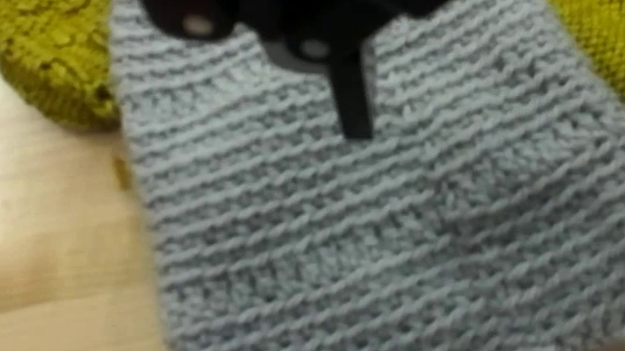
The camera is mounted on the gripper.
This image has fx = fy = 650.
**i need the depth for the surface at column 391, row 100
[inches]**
about 7.4 inches

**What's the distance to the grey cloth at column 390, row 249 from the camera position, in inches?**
about 7.0 inches

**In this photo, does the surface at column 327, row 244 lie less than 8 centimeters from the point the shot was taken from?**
no

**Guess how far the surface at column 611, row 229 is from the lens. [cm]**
about 16.4 centimeters

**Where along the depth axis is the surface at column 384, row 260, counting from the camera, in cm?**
about 17.7 centimeters

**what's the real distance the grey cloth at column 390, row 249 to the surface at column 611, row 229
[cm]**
about 6.0 centimeters

